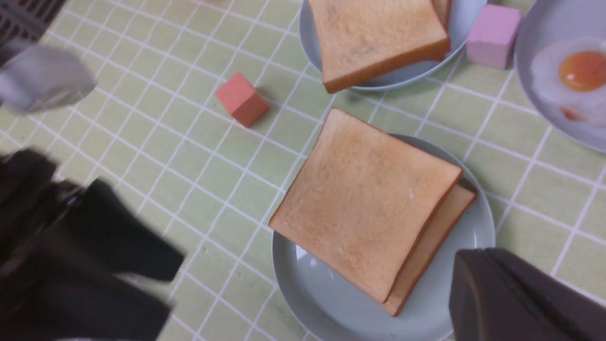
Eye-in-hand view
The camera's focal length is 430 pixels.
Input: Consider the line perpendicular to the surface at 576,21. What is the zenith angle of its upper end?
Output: 2 degrees
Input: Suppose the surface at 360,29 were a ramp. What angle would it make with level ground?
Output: 1 degree
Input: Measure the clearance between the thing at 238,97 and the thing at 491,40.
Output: 8 in
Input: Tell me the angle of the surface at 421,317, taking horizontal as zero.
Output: 5 degrees
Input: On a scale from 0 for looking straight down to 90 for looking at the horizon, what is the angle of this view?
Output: 30 degrees
